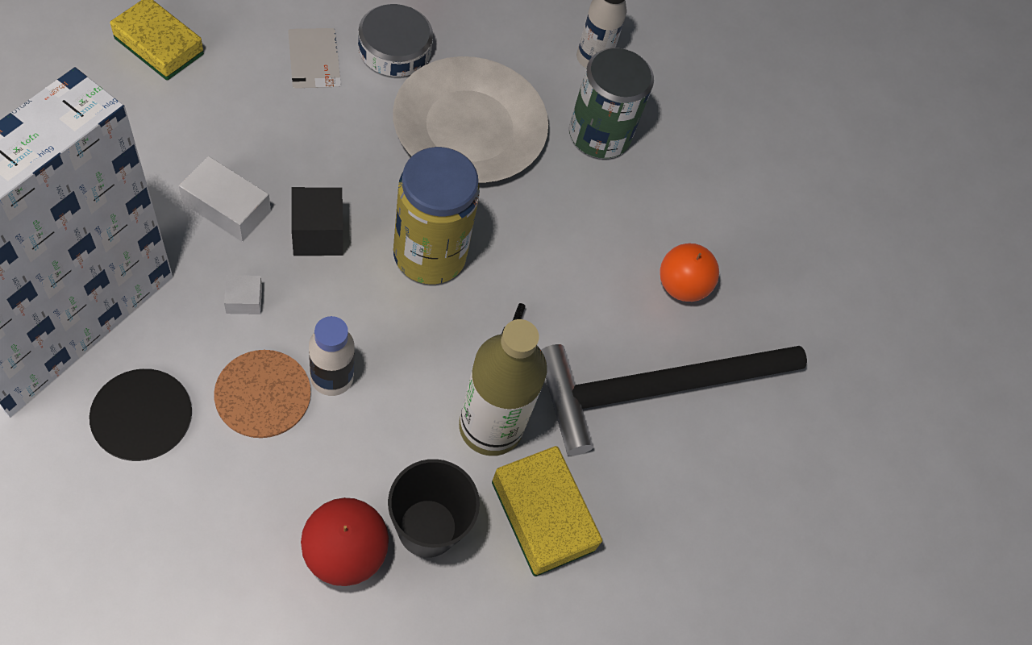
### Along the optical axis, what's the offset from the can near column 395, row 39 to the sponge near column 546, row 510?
-22.9 cm

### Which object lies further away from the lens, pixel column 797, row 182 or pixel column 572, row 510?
Pixel column 797, row 182

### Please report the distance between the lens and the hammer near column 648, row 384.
108.9 cm

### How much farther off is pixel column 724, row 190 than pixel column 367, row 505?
28.3 cm

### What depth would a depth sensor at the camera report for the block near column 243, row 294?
107.3 cm

